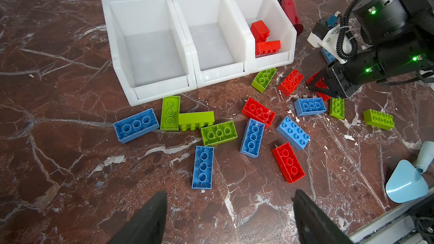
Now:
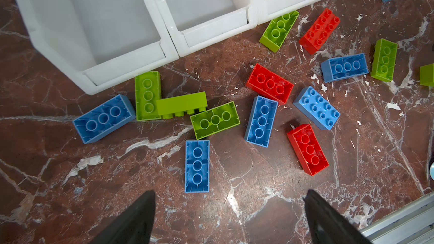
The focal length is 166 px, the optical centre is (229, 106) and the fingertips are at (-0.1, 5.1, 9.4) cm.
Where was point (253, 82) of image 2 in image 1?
[247, 109]
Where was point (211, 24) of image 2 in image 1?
[221, 69]
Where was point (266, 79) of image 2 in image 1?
[256, 108]
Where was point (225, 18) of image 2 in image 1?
[230, 67]
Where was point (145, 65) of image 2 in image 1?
[174, 90]
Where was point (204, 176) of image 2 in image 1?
[208, 175]
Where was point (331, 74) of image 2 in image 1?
[301, 110]
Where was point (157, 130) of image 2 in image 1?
[173, 139]
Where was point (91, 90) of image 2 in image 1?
[134, 102]
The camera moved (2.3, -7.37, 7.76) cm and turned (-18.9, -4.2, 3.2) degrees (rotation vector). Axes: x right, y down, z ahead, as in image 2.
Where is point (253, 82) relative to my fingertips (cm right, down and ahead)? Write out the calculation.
Same point in image 1: (247, 109)
Lens distortion: small
Without the rotation = (247, 109) rotated by (18.9, 4.2, -3.2) degrees = (259, 51)
Shift in y = 51 - 82 = -31 px
Pixels from centre = 51 - 106 = -55 px
Depth = (focal length * move down - pixels from centre * move ahead) / shift = (166 * (-7.37) - (-55) * 7.76) / (-31) = (-1223.42 - (-426.8)) / (-31) = -796.62 / (-31) = 25.7 cm
Right of the camera ≈ 3.6 cm
Down from the camera ≈ -3.4 cm
Offset = (right, down, depth) - fingertips = (3.6, -3.4, 25.7) - (-0.1, 5.1, 9.4) = (3.7, -8.5, 16.3) cm
Is that point where the fingertips would close? no
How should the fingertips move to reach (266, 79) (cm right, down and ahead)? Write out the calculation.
Same point in image 1: (256, 108)
Lens distortion: small
Without the rotation = (256, 108) rotated by (18.9, 4.2, -3.2) degrees = (269, 49)
Shift in y = 49 - 79 = -30 px
Pixels from centre = 49 - 106 = -57 px
Depth = (focal length * move down - pixels from centre * move ahead) / shift = (166 * (-7.37) - (-57) * 7.76) / (-30) = (-1223.42 - (-442.32)) / (-30) = -781.1 / (-30) = 26.0 cm
Right of the camera ≈ 5.8 cm
Down from the camera ≈ -4.0 cm
Offset = (right, down, depth) - fingertips = (5.8, -4.0, 26.0) - (-0.1, 5.1, 9.4) = (5.9, -9.1, 16.6) cm
Is that point where the fingertips would close? no
